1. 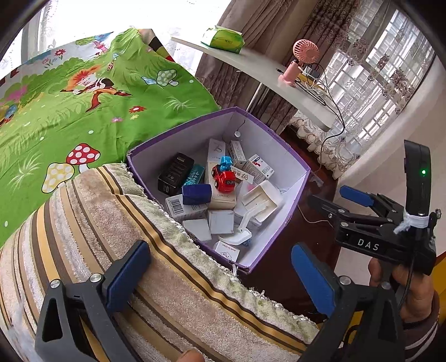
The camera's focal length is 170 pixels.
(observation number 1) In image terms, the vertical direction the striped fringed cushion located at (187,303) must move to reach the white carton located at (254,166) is up.
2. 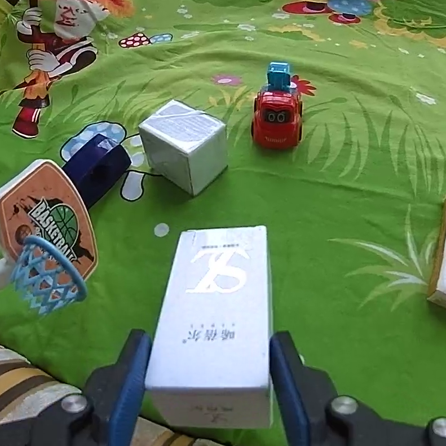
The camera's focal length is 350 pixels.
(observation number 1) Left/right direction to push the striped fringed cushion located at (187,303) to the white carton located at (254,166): right.
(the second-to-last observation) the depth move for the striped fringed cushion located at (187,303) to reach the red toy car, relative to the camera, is farther
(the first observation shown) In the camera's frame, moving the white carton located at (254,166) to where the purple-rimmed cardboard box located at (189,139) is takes 14.6 centimetres left, 4.9 centimetres up and 6.4 centimetres back.
